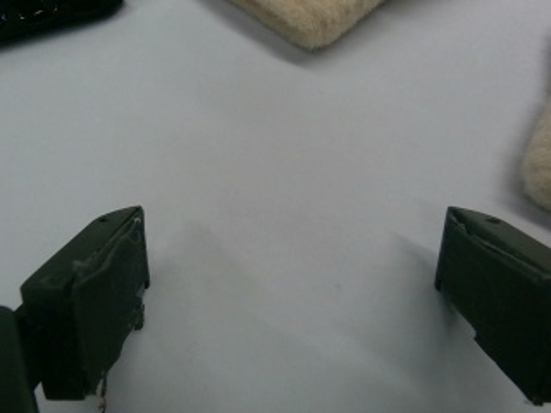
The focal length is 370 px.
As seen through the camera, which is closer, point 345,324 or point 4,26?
point 345,324

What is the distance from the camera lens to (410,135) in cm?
13.3

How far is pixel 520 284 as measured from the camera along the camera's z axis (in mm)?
66

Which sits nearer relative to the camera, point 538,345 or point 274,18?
point 538,345

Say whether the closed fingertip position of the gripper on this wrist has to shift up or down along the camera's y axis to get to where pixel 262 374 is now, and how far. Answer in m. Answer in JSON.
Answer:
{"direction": "down", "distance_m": 0.033}

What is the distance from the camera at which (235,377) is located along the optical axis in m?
0.092

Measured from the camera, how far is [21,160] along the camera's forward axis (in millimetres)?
123

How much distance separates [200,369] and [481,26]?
0.579 ft

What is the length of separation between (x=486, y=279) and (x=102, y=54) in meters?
0.156

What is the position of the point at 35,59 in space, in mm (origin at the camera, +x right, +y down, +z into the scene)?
(-98, -60, 147)

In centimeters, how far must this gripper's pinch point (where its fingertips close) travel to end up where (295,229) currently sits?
0.2

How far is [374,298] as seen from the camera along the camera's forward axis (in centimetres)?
10.3

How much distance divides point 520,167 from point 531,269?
7.6 centimetres

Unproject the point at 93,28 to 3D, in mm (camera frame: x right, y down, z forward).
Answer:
(-79, -77, 158)

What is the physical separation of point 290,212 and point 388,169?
0.037m

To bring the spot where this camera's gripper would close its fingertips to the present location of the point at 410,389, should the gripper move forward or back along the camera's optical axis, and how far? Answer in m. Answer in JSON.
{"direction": "back", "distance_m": 0.020}

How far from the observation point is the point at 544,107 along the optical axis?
0.463 ft

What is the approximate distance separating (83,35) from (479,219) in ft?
0.540

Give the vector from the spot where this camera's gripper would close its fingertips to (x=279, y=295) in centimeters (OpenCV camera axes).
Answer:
(-0.3, 1.6, -1.0)

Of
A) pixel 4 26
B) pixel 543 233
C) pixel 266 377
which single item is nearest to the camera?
pixel 266 377

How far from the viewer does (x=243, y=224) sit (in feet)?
0.372

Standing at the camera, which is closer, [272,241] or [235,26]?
[272,241]

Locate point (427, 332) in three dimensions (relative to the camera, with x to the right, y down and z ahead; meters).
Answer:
(0.040, 0.033, 0.099)

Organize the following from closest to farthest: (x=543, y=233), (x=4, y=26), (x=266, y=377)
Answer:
1. (x=266, y=377)
2. (x=543, y=233)
3. (x=4, y=26)

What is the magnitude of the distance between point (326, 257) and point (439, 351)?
0.123 feet

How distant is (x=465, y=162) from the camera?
127 millimetres

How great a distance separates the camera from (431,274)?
0.352 feet
